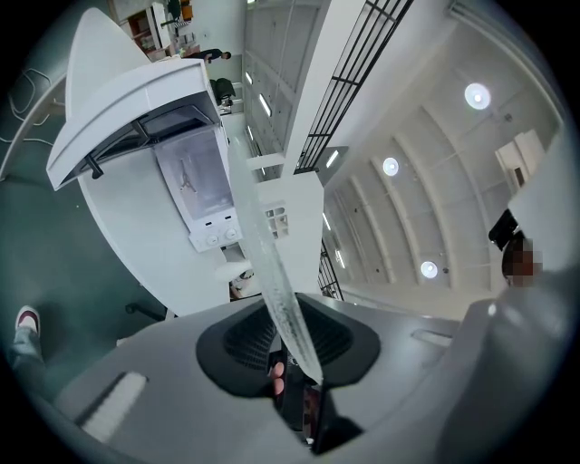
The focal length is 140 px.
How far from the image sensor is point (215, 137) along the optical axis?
0.34m

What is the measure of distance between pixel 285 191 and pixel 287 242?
1.49m

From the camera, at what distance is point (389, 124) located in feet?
8.76

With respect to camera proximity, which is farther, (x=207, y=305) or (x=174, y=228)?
(x=207, y=305)

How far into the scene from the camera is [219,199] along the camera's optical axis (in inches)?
18.25

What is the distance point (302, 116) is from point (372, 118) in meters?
2.11

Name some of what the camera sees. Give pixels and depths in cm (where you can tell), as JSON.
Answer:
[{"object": "plate", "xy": [272, 262]}, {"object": "microwave", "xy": [196, 181], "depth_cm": 40.4}]

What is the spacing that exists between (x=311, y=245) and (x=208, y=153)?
3494 mm

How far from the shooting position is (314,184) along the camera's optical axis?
4.13 metres

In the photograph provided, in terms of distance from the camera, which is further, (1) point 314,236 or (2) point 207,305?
(1) point 314,236

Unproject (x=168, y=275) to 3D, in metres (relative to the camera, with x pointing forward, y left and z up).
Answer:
(0.290, 0.321, -0.121)

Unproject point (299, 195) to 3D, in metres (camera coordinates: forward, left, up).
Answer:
(3.922, -0.357, 1.030)

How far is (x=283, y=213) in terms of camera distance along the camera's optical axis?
3.36 m

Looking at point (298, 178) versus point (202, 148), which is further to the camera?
point (298, 178)

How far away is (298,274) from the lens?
138.24 inches

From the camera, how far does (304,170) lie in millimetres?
4419

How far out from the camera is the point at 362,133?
10.605 feet

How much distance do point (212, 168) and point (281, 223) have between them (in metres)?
3.07
